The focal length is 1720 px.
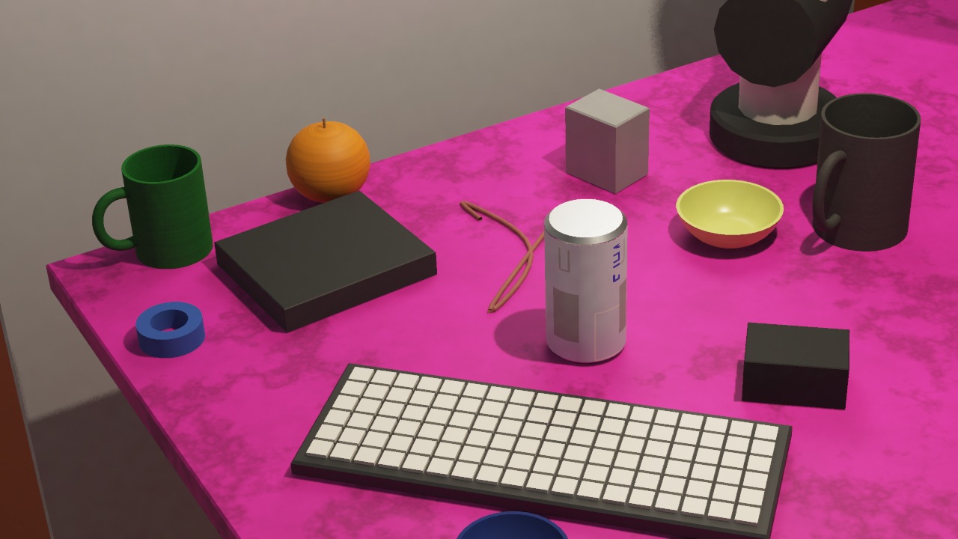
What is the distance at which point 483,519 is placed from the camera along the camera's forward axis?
1219mm

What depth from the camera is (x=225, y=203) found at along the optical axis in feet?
6.17

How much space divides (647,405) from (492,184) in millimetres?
388

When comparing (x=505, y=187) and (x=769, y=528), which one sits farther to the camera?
(x=505, y=187)

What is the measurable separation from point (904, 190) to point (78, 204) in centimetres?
83.5

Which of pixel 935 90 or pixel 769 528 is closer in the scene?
pixel 769 528

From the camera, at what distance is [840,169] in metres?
1.50

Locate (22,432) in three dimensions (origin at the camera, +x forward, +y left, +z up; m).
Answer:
(2.504, 0.663, -0.236)

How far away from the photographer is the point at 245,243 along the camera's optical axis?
5.031 feet

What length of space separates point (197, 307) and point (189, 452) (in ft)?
0.66

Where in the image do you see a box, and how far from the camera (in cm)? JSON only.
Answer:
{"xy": [325, 260], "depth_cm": 150.6}

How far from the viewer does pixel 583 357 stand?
4.585ft

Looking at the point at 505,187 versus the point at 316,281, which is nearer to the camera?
the point at 316,281

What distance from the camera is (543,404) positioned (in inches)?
52.57

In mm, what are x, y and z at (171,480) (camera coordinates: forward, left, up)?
(2020, 361, -248)

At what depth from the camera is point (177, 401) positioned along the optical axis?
138.4 cm

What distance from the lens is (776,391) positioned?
1345 mm

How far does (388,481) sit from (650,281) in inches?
13.65
